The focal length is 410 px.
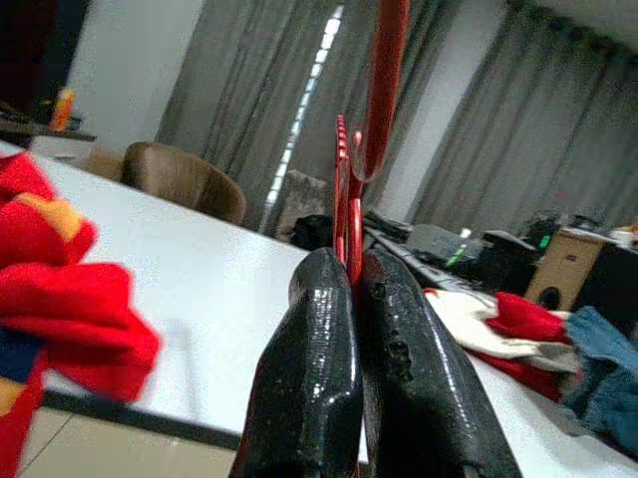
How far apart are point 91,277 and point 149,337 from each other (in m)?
0.063

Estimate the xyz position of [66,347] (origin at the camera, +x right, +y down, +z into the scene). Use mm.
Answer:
(-174, 77, 273)

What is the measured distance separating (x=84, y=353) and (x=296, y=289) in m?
0.261

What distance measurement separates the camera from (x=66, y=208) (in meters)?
0.318

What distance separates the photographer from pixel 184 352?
372 millimetres

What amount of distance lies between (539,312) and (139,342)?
784 mm

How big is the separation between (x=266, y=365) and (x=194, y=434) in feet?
0.916

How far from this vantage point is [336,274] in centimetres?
7.9

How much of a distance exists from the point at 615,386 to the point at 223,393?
0.504 m

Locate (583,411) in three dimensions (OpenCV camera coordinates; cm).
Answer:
(35.6, 24.1, 54.2)

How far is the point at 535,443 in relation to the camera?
478mm

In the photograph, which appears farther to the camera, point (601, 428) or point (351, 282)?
point (601, 428)

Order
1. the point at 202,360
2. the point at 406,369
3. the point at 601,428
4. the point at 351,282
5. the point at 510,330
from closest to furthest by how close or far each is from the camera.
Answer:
1. the point at 406,369
2. the point at 351,282
3. the point at 202,360
4. the point at 601,428
5. the point at 510,330

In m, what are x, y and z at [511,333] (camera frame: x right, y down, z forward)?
(0.384, 0.199, 0.803)

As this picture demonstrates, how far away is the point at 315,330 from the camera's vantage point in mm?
65

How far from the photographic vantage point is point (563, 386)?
0.644 meters

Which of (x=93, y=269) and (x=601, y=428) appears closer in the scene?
(x=93, y=269)

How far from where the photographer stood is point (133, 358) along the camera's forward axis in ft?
0.914

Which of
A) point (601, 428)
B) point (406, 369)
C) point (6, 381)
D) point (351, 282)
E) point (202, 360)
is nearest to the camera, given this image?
point (406, 369)

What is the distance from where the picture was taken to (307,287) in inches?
2.97

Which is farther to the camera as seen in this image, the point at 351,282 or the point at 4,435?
the point at 4,435

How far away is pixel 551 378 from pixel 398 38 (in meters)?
0.769

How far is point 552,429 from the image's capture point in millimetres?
536
